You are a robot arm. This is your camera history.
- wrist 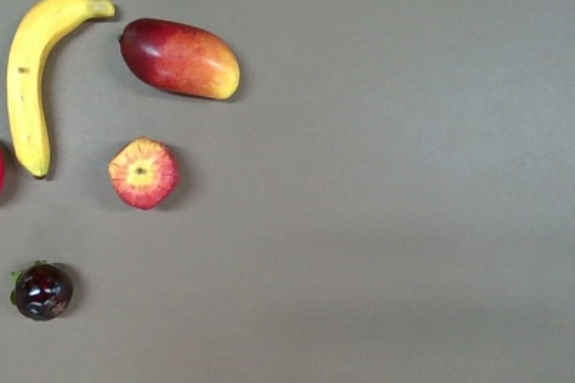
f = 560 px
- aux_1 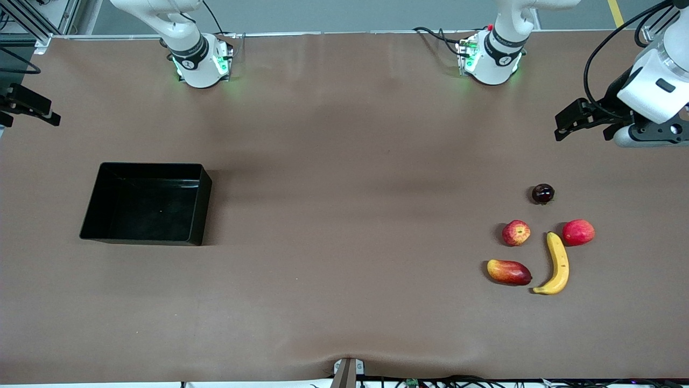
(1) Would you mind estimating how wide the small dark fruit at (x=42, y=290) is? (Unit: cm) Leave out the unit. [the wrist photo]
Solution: 5.9
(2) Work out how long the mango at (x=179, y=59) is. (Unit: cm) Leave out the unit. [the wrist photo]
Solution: 11.9
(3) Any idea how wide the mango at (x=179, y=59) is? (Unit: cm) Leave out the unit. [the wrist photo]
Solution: 6.5
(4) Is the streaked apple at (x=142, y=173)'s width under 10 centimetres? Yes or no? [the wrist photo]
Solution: yes
